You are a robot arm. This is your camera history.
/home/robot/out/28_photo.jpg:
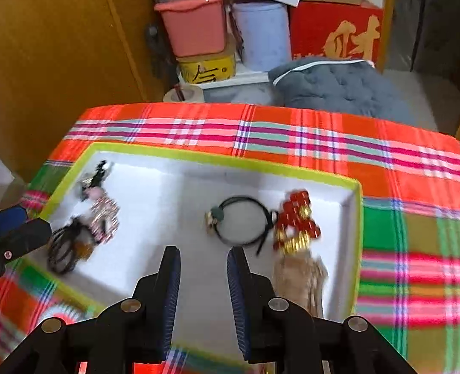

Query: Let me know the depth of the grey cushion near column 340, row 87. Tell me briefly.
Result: Looks like 677 millimetres.
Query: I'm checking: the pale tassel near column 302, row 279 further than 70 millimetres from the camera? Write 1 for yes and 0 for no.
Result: 1
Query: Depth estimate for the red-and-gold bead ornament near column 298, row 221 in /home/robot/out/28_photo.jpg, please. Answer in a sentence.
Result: I'd say 193 millimetres.
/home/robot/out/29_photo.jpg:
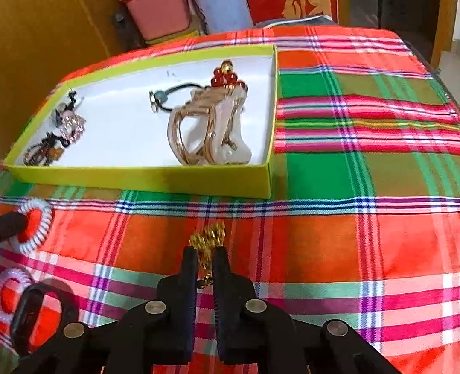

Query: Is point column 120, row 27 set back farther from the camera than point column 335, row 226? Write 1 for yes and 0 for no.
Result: 1
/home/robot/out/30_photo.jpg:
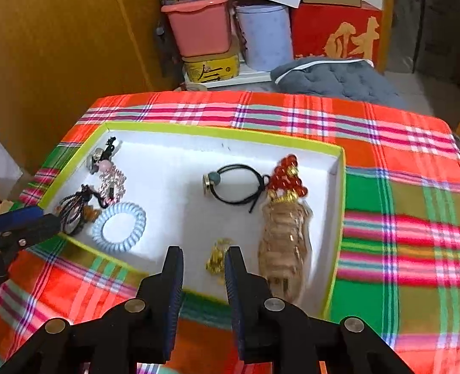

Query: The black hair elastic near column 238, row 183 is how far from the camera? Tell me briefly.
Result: Close to 250 millimetres.
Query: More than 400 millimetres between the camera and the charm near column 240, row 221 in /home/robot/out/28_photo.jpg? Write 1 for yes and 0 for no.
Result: 0
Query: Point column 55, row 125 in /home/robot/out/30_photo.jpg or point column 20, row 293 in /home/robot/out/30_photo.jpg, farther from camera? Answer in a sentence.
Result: The farther one is point column 55, row 125 in /home/robot/out/30_photo.jpg.
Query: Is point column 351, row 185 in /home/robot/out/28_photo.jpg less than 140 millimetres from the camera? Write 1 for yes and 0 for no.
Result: 0
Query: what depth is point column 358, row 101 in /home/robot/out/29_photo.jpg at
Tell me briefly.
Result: Around 204 millimetres.
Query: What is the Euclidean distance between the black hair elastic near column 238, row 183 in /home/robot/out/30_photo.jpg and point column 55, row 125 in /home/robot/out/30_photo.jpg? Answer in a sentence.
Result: They're about 851 millimetres apart.
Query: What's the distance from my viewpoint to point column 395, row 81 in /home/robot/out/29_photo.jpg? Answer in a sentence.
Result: It's 215 millimetres away.
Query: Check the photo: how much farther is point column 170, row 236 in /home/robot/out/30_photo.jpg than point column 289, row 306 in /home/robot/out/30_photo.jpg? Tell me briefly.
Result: Around 144 millimetres deeper.
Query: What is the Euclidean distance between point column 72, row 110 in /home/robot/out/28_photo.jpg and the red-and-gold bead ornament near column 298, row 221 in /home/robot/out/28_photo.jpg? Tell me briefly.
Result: Somewhere around 769 millimetres.
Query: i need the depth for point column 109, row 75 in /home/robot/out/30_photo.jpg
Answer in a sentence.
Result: I'd estimate 645 millimetres.
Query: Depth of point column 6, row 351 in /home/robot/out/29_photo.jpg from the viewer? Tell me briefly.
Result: Maybe 120 millimetres.
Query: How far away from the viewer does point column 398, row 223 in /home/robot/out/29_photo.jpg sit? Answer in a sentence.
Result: It's roughly 138 millimetres from the lens.
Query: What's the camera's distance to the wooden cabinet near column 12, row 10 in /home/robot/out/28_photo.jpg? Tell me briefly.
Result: 373 millimetres.
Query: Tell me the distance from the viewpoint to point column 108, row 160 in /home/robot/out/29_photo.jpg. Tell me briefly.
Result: 217 millimetres, roughly.
